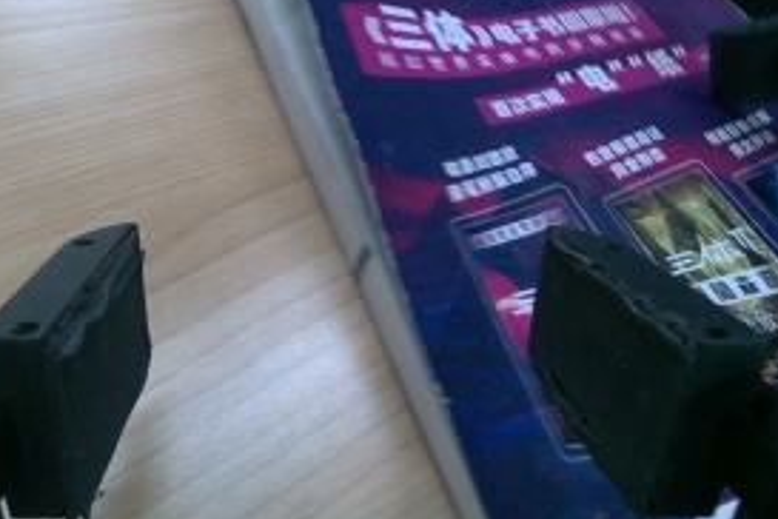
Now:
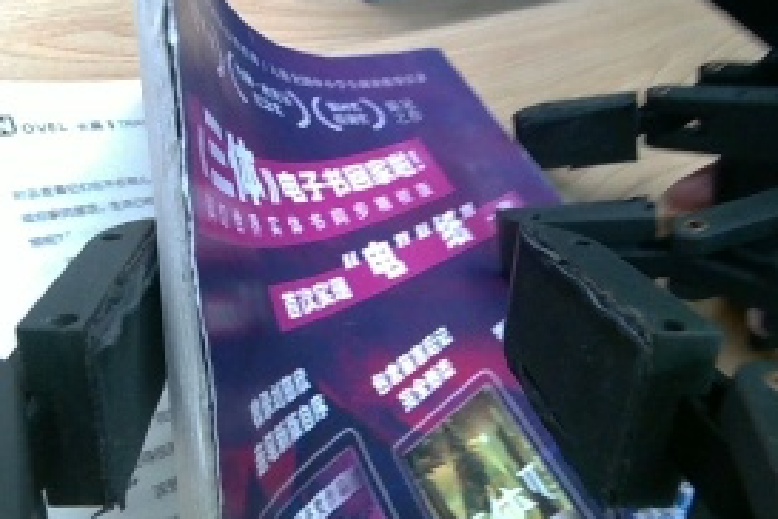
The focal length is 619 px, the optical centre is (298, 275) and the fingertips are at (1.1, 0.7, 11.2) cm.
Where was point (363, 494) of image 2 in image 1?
[570, 225]
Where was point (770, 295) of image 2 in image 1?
out of view
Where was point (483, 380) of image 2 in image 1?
[694, 166]
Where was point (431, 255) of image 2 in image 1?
[643, 79]
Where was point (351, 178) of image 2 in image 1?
[566, 22]
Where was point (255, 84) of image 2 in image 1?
out of view
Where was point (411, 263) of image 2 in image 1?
[624, 83]
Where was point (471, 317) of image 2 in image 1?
[683, 124]
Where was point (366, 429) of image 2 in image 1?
[576, 185]
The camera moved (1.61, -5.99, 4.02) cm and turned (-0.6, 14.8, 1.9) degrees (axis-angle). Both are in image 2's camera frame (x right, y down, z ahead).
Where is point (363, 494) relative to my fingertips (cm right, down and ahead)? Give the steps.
Match in image 1: (570, 225)
Lens distortion: small
With the camera's turn undone = (570, 225) rotated by (0.6, -14.8, -1.9) degrees = (394, 217)
Parallax in y = 217 − 494 = -277 px
Pixels from centre = 217 − 275 = -58 px
Depth = (focal length × move down − pixels from centre × move ahead) / parallax = (619 × (-5.99) − (-58) × 4.02) / (-277) = (-3707.81 − (-233.16)) / (-277) = -3474.65 / (-277) = 12.5 cm
Right of the camera = (x − centre x) × depth / focal length = (363 − 298) × 12.5 / 619 = 1.3 cm
Down from the camera = (y − centre y) × depth / focal length = (494 − 275) × 12.5 / 619 = 4.4 cm
Offset = (right, down, depth) − fingertips = (1.3, 4.4, 12.5) − (1.1, 0.7, 11.2) = (0.2, 3.7, 1.3) cm
Would closing now pinch that exact spot? no
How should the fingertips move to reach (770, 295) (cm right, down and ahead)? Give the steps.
Match in image 1: out of view, so can't triangulate
Depth ≈ 13.8 cm
Right of the camera ≈ 10.7 cm
Down from the camera ≈ 0.4 cm
Offset = (right, down, depth) − fingertips = (10.7, 0.4, 13.8) − (1.1, 0.7, 11.2) = (9.6, -0.3, 2.6) cm
Would closing now pinch that exact spot? no
